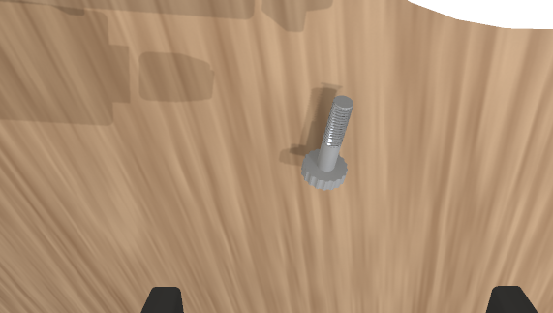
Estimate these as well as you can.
Operator: For this image, is the camera closer to the bolt at x=326, y=162 or not, when compared with the surface at x=257, y=201? (Y/N)
Robot: Y
Operator: Range to the surface at x=398, y=267, in cm? Just the number.
Robot: 27.3
Operator: what is distance of the surface at x=38, y=65 to the camera
(in cm) Just the number.
Robot: 21.0
Operator: What's the camera's distance to the surface at x=481, y=207, in cm? Just the number.
Robot: 23.1
